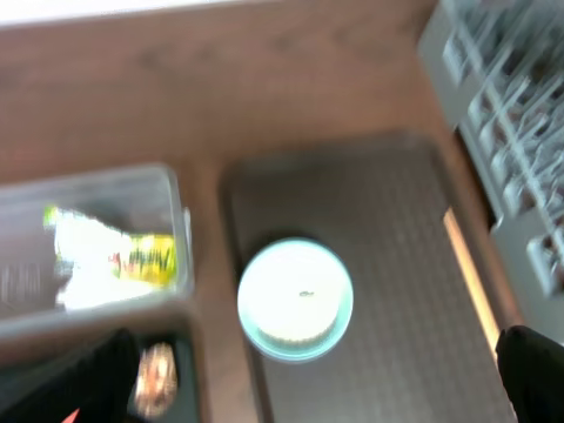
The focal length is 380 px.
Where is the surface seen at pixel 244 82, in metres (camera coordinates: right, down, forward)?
(-0.051, -0.184, 0.553)

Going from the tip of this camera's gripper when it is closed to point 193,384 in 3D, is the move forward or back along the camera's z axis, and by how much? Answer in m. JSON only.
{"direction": "forward", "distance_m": 0.315}

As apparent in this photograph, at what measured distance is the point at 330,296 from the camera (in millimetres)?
429

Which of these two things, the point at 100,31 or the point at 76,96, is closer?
the point at 76,96

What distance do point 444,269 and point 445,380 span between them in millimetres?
126

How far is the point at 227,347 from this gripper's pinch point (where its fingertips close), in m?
0.36

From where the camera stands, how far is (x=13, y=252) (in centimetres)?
46.6

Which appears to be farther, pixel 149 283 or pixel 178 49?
pixel 178 49

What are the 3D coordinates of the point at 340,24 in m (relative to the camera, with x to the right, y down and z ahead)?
(0.092, -0.294, 0.590)

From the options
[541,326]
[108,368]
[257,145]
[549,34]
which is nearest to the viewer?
[108,368]

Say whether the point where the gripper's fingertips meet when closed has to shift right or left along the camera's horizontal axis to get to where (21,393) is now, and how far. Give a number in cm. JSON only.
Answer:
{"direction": "left", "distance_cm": 5.1}

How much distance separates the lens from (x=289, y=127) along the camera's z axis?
20.74 inches

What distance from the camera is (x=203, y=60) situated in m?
0.57

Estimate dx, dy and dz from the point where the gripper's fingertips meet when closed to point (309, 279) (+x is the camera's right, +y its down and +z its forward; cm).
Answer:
(2.4, 4.4, 34.4)

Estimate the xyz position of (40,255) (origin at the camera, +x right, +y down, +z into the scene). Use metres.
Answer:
(-0.275, 0.051, 0.464)

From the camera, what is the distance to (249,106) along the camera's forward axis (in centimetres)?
53.8

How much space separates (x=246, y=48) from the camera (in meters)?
0.57

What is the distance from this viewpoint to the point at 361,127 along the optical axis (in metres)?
0.53

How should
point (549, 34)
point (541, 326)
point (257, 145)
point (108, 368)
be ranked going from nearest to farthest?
point (108, 368), point (541, 326), point (257, 145), point (549, 34)

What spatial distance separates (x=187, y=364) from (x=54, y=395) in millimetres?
375

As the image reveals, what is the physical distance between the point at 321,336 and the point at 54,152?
0.41 meters

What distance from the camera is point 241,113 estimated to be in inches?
21.05

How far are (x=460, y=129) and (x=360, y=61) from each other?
0.18 meters

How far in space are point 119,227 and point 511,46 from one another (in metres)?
0.61

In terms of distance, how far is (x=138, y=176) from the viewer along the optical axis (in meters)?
0.40

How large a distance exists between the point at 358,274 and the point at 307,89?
273 mm

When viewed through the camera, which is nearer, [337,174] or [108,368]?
[108,368]
